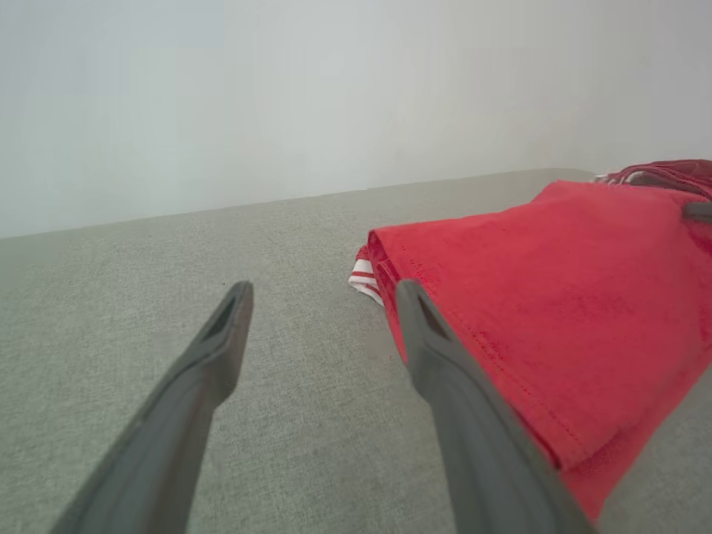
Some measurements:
the garment at (556, 288) ↔ the surface at (386, 50) distance ... 47 cm.
depth at the garment at (556, 288) ... 22 cm.
sensor-to-surface at (386, 50) distance ... 54 cm.
estimated depth of the surface at (13, 472) ... 13 cm.
farther object (the surface at (259, 116) | the surface at (231, 495)) ... The surface at (259, 116).
